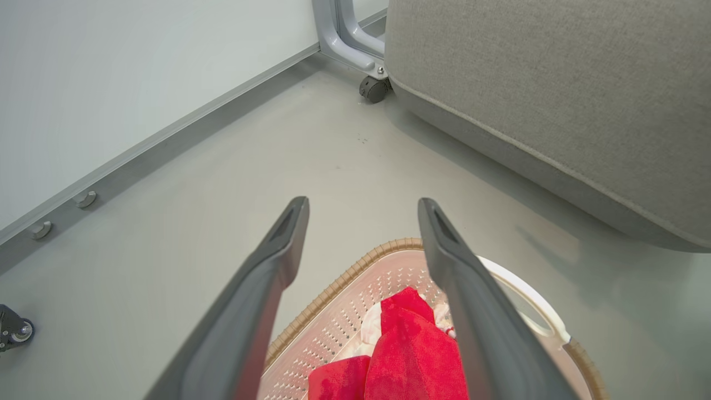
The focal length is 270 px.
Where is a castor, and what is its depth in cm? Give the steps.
Pixel: (372, 88)
Opposite edges: (359, 88), (387, 92)
Apparent size = sqrt((387 - 359)**2 + (92 - 88)**2) = 28 px
Actual size ~ 6.0 cm
Depth = focal length * actual size / apparent size = 270 * 6.0 / 28 = 57.9 cm
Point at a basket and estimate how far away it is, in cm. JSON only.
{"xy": [334, 294], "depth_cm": 24.4}
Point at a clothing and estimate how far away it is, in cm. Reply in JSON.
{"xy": [411, 350], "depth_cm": 25.3}
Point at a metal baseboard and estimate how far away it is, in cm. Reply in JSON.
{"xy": [138, 150], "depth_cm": 46.1}
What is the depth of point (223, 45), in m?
0.470
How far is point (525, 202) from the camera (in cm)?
43.2
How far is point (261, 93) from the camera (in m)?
0.627
